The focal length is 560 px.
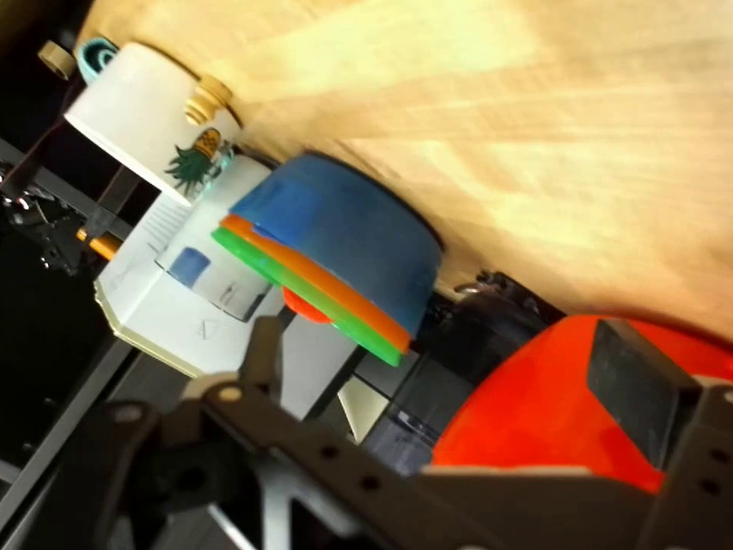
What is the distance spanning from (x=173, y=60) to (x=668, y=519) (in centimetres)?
28.3

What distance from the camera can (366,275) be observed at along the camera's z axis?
9.74 inches

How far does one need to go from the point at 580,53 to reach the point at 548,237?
100mm

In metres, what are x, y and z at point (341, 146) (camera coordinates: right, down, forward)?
(-0.011, -0.058, 0.250)

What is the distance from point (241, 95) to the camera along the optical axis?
26.8 cm

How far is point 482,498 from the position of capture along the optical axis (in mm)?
90

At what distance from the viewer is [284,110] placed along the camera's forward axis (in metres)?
0.249

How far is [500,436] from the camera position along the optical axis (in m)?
0.231

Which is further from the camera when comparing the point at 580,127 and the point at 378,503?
the point at 580,127

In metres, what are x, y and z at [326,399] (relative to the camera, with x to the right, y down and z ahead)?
(-0.027, 0.082, 0.365)

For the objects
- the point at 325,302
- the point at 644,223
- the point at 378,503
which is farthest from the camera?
the point at 325,302

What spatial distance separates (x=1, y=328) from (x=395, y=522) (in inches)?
44.81

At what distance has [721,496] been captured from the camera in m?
0.085

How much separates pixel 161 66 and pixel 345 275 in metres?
0.144

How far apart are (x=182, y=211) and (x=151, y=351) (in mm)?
121

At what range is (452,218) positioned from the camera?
25.1 centimetres

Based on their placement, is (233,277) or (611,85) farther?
(233,277)

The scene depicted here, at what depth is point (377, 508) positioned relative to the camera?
78 mm

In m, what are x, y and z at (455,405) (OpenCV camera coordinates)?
(0.048, 0.071, 0.310)

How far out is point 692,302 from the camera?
0.603 feet

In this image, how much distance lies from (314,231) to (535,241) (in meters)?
0.091

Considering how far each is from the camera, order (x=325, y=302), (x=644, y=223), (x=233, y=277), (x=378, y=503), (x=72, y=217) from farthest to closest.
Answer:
(x=72, y=217) → (x=233, y=277) → (x=325, y=302) → (x=644, y=223) → (x=378, y=503)

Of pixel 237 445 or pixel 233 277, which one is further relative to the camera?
pixel 233 277
